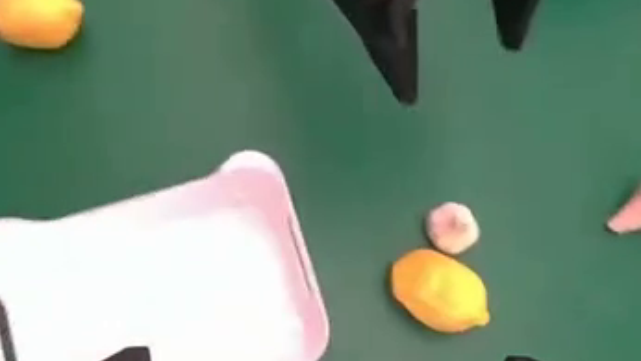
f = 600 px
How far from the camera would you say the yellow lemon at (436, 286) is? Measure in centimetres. Close to 39.2 cm.
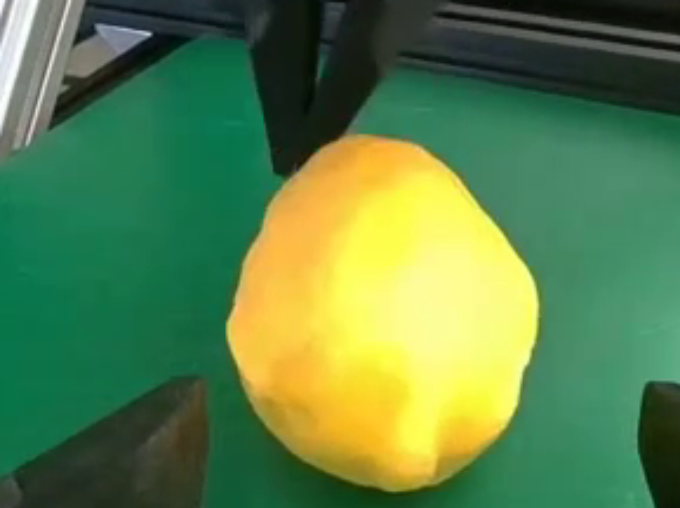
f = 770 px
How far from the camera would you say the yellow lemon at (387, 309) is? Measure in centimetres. Close to 11.1 cm.
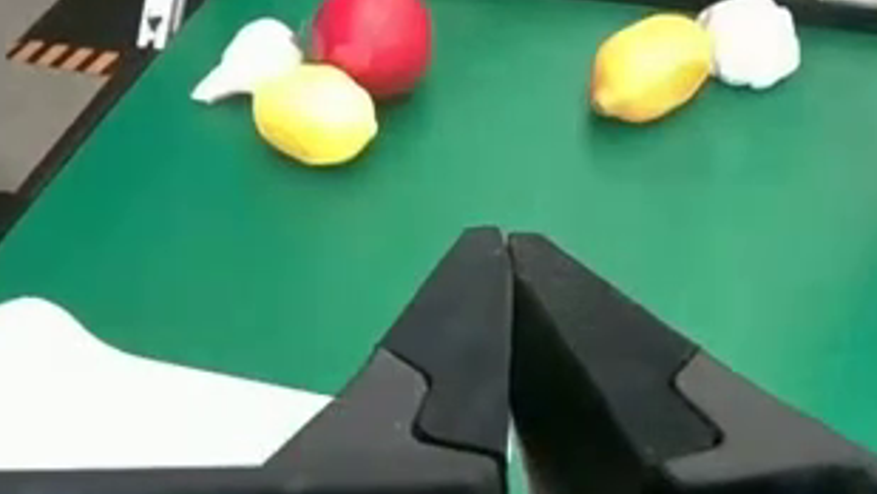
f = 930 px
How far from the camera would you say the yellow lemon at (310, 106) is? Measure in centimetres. Close to 47.4 cm.
